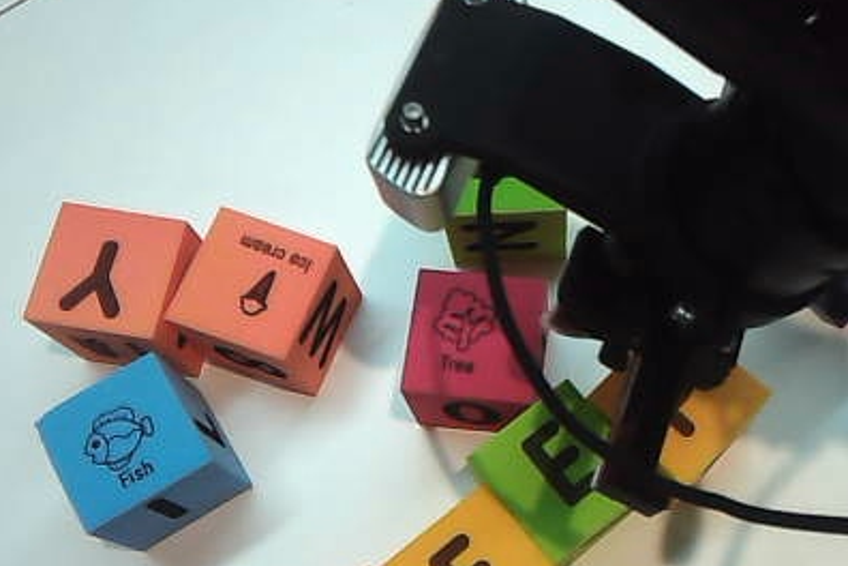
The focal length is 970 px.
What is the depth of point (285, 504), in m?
0.403
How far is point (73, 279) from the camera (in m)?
0.377
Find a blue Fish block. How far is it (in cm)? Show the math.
Pixel: (144, 459)
Edge pixels: (97, 382), (181, 526)
Size in the image = sqrt((181 - 97)^2 + (526 - 382)^2) = 167 px
Physical size: about 6.6 cm
Distance from the camera = focal length * physical size / size in the image = 970 * 6.6 / 167 = 38.3 cm
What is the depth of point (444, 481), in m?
0.406
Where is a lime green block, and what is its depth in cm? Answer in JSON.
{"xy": [530, 464], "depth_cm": 35.6}
